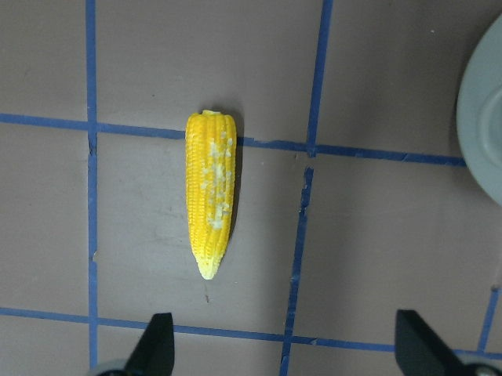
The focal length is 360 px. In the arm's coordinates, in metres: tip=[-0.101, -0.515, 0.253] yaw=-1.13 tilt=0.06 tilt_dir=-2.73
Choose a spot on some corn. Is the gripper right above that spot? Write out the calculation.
Corn: at (209, 135)
Where the gripper would land: (266, 202)
Offset right in the image ~ -0.054 m
Offset up in the image ~ 0.077 m
Image right, in the arm's axes = (cos(yaw), sin(yaw)) = (cos(-1.13), sin(-1.13)) = (0.427, -0.904)
Image up, in the arm's axes = (-sin(yaw), cos(yaw)) = (0.904, 0.427)
Move = offset right * image right + offset up * image up = -0.054 * (0.427, -0.904) + 0.077 * (0.904, 0.427) = (0.047, 0.082) m
Target = tip + move = (-0.101, -0.515) + (0.047, 0.082) = (-0.054, -0.433) m
Length of the move = sqrt(0.047**2 + 0.082**2) = 0.095 m
Lined up (within 0.02 m)? 0.095 >= 0.02, so no
